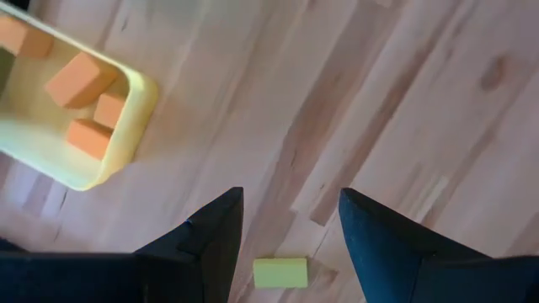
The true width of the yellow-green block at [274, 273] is 3 centimeters.
